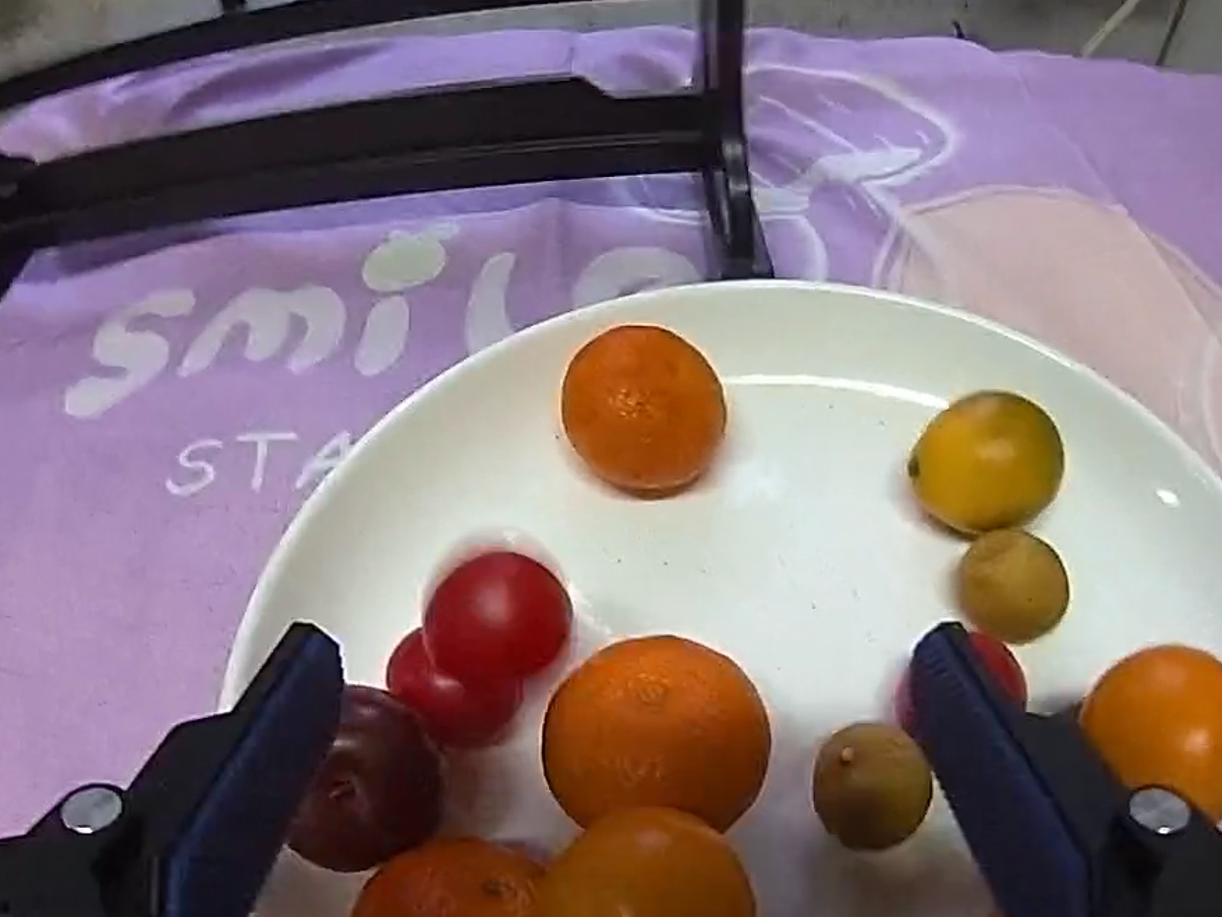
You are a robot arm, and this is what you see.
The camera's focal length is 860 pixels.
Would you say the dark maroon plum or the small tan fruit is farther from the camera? The small tan fruit
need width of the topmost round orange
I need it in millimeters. 45 millimetres
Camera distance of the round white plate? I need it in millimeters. 204 millimetres
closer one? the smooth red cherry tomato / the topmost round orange The smooth red cherry tomato
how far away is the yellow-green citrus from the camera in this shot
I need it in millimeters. 200 millimetres
